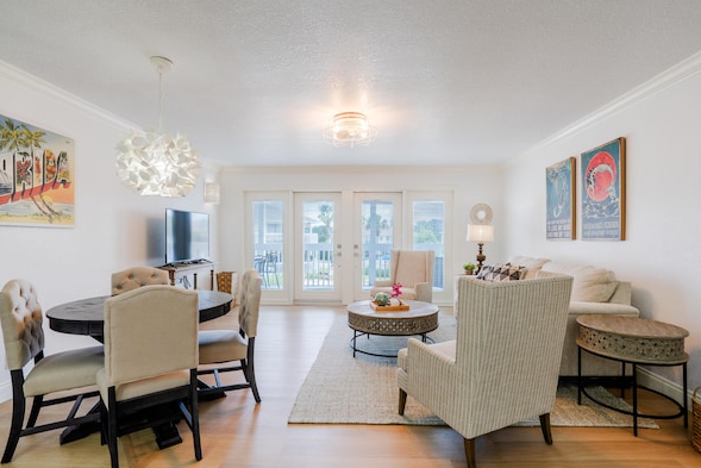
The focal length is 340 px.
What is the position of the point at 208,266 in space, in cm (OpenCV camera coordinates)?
(-196, 45, 474)

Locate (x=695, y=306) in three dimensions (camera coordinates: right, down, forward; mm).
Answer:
(2328, 490, 2203)

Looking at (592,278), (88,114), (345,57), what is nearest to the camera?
(345,57)

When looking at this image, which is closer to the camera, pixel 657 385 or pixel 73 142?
pixel 657 385

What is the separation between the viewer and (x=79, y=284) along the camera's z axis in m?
3.10

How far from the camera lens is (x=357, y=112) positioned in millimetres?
3110

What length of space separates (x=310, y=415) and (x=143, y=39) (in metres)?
2.54

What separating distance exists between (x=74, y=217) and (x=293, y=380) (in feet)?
7.92

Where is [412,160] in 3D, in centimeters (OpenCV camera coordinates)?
(96, -113, 520)

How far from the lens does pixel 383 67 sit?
2295 mm

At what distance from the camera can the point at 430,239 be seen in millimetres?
5729

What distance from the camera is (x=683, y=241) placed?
7.60 feet

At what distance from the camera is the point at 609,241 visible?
3.02 metres

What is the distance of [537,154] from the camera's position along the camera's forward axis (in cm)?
439

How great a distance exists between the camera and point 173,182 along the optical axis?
2.25m

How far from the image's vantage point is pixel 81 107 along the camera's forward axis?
3.10 meters

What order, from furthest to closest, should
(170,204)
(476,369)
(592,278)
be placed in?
(170,204) → (592,278) → (476,369)

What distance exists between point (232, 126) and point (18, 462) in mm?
3045

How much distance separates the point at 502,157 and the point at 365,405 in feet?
13.7

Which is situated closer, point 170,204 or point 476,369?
point 476,369

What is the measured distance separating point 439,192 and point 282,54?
406 cm

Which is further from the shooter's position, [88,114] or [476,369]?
[88,114]

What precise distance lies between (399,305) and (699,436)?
83.1 inches
